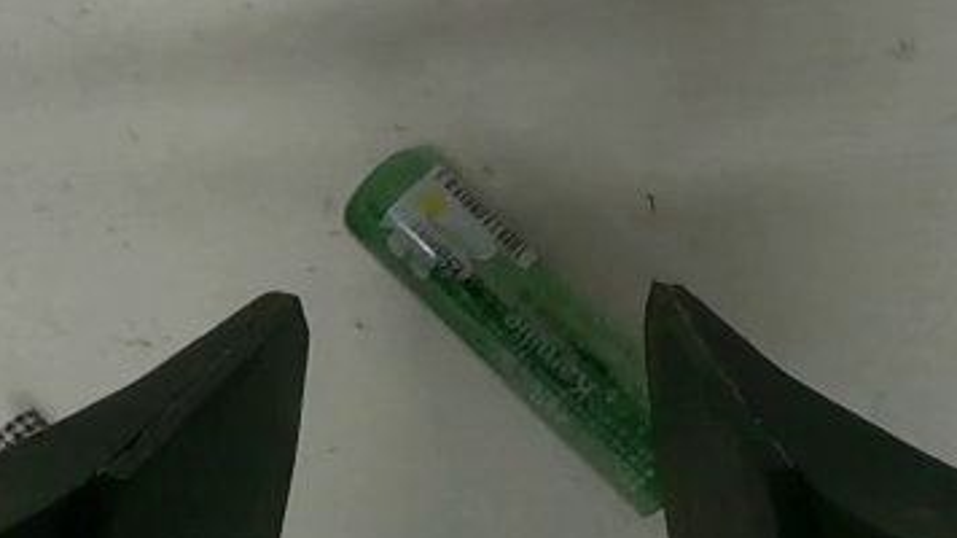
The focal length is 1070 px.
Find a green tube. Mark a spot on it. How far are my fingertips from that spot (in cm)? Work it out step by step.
Where the fingertips would meet: pixel (473, 312), depth ≈ 14.9 cm
Green tube: pixel (412, 213), depth ≈ 17.0 cm
Ahead = object depth − fingertip depth = 17.0 − 14.9 = 2.1 cm
Right of the fingertips ≈ -1.0 cm
Down from the fingertips ≈ -1.3 cm
Total distance = √(ahead² + right² + down²) = √(2.1² + (-1.0)² + (-1.3)²) = 2.7 cm
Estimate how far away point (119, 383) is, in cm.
21.7
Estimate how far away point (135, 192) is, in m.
0.20
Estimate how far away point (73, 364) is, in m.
0.22
